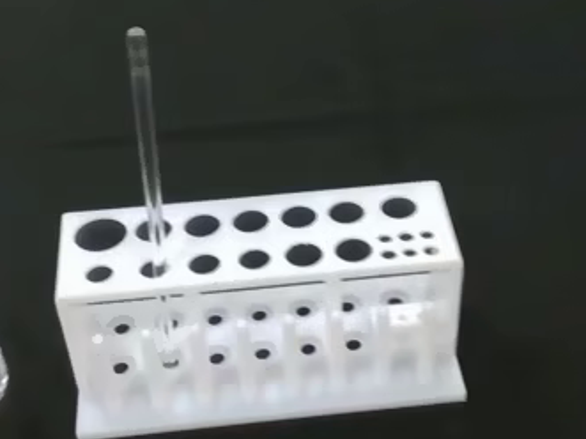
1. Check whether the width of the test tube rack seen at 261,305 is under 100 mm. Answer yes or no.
No
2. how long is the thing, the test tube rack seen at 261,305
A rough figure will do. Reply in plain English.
Lengthwise, the test tube rack seen at 261,305 comes in at around 227 mm.
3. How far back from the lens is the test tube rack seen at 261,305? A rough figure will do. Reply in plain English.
The camera is separated from the test tube rack seen at 261,305 by 624 mm.
